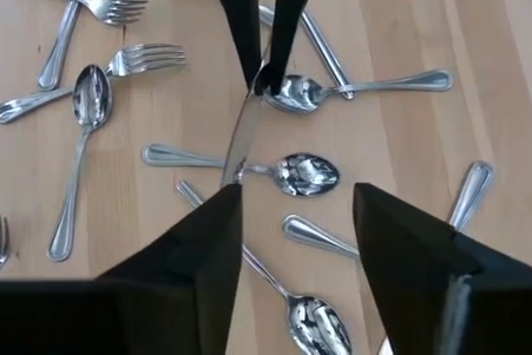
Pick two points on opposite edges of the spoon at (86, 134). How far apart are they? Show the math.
Physical span ≈ 17.6 cm
Endpoints: (67, 258), (97, 66)
Span in the image = √((97 − 67)² + (258 − 66)²) = 194 px
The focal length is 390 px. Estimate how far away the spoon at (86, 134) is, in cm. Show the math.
Distance = focal length × physical span ÷ span in the image = 390 × 17.6 ÷ 194 = 35.4 cm
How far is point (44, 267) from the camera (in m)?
0.34
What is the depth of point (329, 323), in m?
0.31
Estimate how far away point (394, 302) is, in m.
0.08
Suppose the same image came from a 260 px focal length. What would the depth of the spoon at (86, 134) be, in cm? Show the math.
Distance = focal length × physical span ÷ span in the image = 260 × 17.6 ÷ 194 = 23.6 cm
